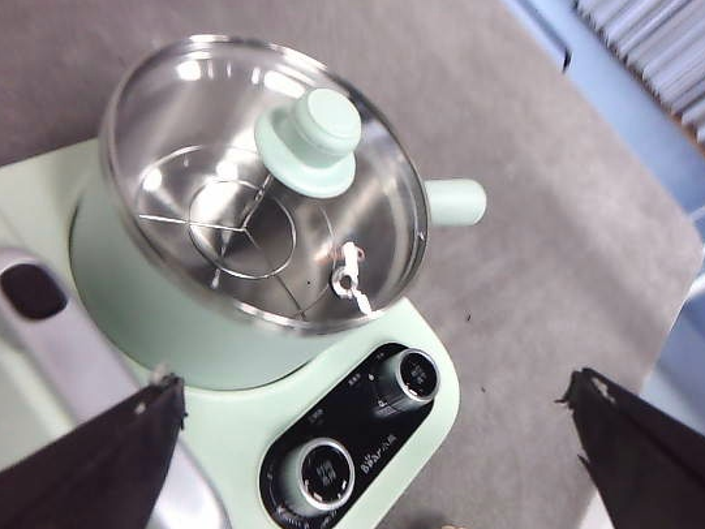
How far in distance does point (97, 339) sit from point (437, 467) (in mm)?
274

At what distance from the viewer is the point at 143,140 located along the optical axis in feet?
0.851

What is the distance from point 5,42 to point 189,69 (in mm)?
202

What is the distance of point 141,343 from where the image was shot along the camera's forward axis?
282 mm

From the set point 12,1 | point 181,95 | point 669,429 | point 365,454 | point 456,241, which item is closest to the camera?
point 669,429

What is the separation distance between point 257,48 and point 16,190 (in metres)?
0.138

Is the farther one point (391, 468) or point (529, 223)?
point (529, 223)

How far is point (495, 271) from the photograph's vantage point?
1.793 ft

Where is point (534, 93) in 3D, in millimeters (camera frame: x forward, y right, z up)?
(747, 234, 221)

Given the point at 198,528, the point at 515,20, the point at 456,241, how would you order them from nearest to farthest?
the point at 198,528 < the point at 456,241 < the point at 515,20

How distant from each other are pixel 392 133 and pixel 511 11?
621mm

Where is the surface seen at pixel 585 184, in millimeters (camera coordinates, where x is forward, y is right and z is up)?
(706, 283, 97)

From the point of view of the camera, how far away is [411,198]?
1.025 ft

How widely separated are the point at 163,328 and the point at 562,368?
386 mm

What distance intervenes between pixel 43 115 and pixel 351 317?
266mm

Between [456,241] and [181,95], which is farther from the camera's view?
[456,241]

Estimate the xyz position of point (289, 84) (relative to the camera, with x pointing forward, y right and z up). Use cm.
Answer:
(31.5, -3.3, 9.6)

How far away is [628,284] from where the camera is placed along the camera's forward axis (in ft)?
2.139

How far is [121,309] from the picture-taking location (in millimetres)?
272

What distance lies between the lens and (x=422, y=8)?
0.704 metres

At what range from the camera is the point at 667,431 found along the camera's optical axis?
0.091 m

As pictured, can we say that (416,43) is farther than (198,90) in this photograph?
Yes

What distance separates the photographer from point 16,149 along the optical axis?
371mm
